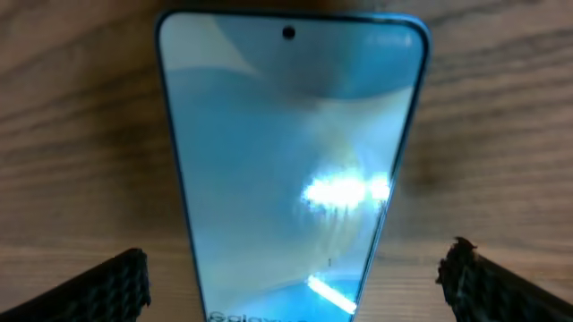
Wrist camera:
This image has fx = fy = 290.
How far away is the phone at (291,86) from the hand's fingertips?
57 millimeters, roughly.
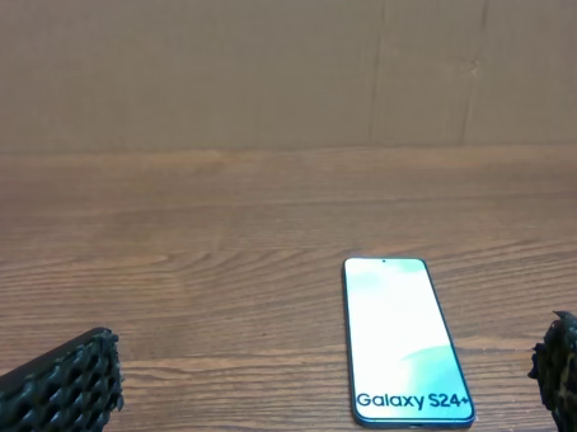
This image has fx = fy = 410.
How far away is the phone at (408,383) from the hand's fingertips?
201 millimeters, roughly.
